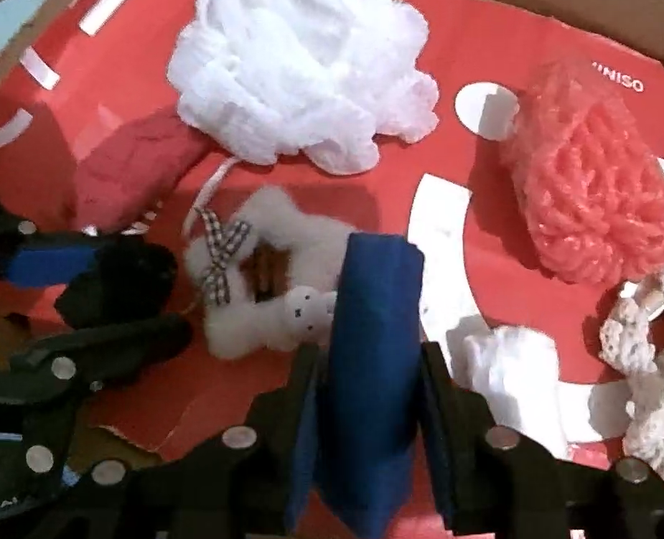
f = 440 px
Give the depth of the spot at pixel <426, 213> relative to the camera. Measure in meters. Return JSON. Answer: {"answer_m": 0.157}
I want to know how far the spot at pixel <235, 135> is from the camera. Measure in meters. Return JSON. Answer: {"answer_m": 0.133}
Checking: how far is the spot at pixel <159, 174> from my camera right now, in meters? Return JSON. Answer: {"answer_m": 0.157}
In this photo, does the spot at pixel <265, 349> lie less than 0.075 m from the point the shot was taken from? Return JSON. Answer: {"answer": false}
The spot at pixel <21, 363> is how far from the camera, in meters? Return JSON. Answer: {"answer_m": 0.098}
